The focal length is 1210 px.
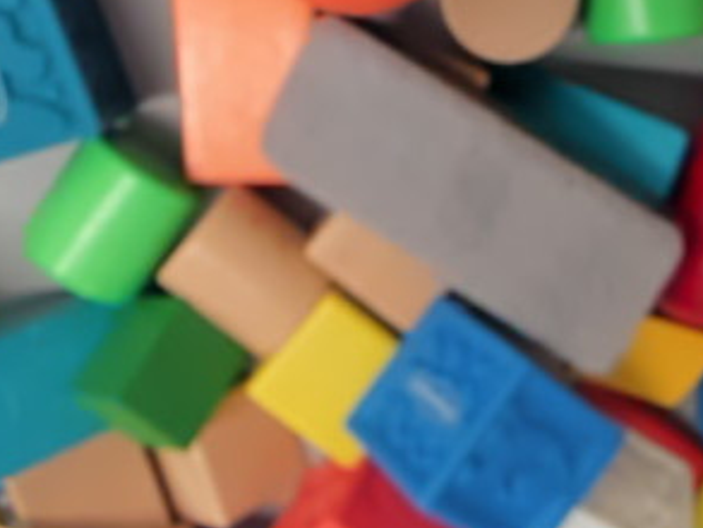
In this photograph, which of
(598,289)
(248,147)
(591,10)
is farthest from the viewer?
(248,147)

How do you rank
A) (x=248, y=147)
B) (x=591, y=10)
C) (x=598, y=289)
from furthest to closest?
(x=248, y=147)
(x=591, y=10)
(x=598, y=289)

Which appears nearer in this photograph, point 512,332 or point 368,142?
point 368,142

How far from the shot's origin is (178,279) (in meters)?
0.401

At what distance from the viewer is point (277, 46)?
0.394m

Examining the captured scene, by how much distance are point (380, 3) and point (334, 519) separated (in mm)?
159

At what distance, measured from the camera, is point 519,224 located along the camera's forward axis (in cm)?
34.9

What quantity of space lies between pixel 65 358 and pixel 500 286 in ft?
0.498

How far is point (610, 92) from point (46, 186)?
0.641 feet

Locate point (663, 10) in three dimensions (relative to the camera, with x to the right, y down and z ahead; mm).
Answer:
(95, -77, 364)

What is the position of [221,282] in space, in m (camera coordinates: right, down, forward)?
(-0.041, 0.006, 0.398)

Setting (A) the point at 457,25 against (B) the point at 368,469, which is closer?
(A) the point at 457,25

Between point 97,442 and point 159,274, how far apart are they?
0.067m

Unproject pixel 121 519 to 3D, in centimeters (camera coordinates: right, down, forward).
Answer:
(-8.0, 9.0, 43.7)

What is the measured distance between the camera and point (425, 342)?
384 millimetres

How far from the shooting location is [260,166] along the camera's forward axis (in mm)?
405

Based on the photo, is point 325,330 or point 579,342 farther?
point 325,330

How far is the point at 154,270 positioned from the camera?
16.39 inches

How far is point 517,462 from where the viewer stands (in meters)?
0.360

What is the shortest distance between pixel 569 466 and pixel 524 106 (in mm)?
117

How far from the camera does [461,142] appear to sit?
34.9 centimetres

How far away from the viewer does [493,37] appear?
1.203 feet
